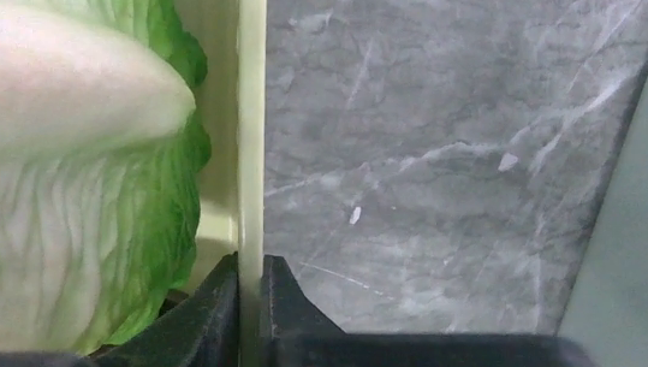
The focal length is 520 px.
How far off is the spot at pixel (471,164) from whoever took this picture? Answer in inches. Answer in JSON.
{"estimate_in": 9.6}
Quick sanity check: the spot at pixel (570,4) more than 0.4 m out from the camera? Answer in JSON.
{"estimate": false}
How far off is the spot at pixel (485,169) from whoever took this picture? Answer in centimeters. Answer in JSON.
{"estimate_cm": 24.5}
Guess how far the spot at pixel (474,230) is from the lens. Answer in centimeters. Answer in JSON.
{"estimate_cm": 24.9}
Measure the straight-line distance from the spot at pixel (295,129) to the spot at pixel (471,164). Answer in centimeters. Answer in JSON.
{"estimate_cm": 8.3}
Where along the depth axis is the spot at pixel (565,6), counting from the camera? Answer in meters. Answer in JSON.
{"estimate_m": 0.241}
